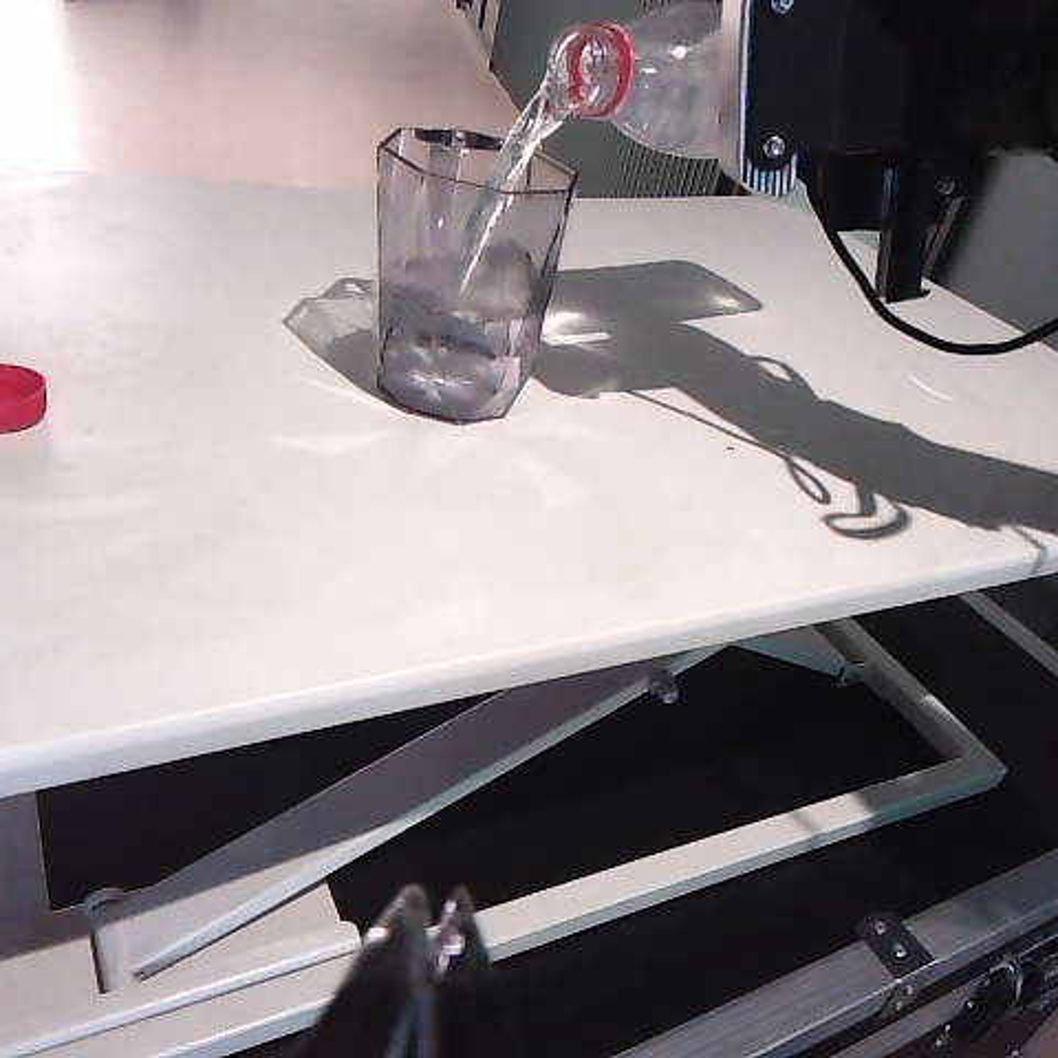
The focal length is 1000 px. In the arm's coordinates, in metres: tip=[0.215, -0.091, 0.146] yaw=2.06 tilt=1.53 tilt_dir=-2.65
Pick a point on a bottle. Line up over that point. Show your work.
Bottle: pixel (646, 76)
Going straight down, the gripper lands: below the picture
Offset right in the picture ~ 0.046 m
Offset up in the picture ~ 0.367 m
Picture right, in the arm's axes = (cos(yaw), sin(yaw)) = (cos(2.06), sin(2.06)) = (-0.470, 0.883)
Picture up, in the arm's axes = (-sin(yaw), cos(yaw)) = (-0.883, -0.470)
Move = offset right * picture right + offset up * picture up = 0.046 * (-0.470, 0.883) + 0.367 * (-0.883, -0.470) = (-0.346, -0.132) m
New position = tip + move = (0.215, -0.091) + (-0.346, -0.132) = (-0.131, -0.223) m
Distance to move = sqrt((-0.346)**2 + (-0.132)**2) = 0.370 m
Already lined up (within 0.02 m)? 0.370 >= 0.02, so no
